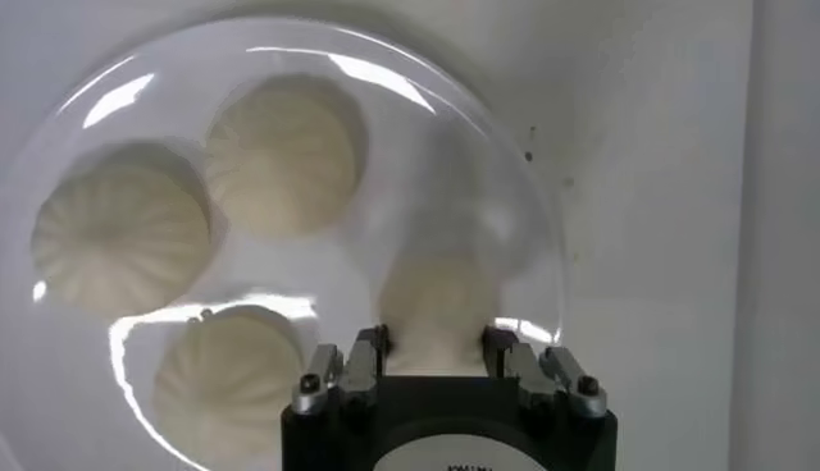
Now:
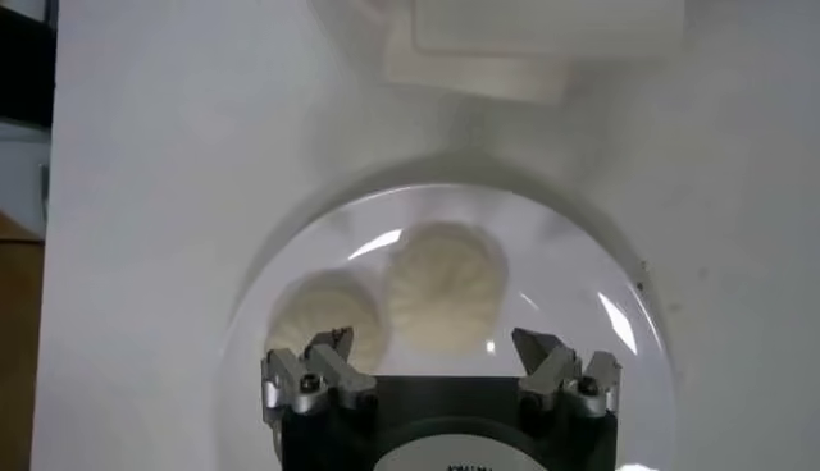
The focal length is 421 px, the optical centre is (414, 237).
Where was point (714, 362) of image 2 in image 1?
[610, 242]
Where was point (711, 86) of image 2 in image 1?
out of view
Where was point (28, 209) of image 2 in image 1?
out of view
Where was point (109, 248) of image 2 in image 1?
out of view
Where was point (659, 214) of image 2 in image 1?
[549, 71]
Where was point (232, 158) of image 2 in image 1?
out of view
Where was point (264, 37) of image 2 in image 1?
out of view
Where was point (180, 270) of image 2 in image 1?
out of view
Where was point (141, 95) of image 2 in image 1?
out of view
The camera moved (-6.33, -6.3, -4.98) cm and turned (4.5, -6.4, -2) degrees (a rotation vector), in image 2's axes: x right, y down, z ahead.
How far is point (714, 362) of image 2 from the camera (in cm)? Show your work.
Match in image 1: (610, 242)
Lens distortion: small
Corrected for the turn = (610, 242) rotated by (-4.5, 6.4, 2) degrees = (671, 285)
Shift in y = 285 - 362 = -77 px
Pixels from centre = 285 - 237 = 48 px
Depth = (focal length * move down - pixels from centre * move ahead) / shift = (421 * (-6.3) - 48 * (-4.98)) / (-77) = (-2652.3 - (-239.04)) / (-77) = -2413.26 / (-77) = 31.3 cm
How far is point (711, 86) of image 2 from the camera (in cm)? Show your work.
Match in image 1: out of view, so can't triangulate
Estimated depth ≈ 30.9 cm
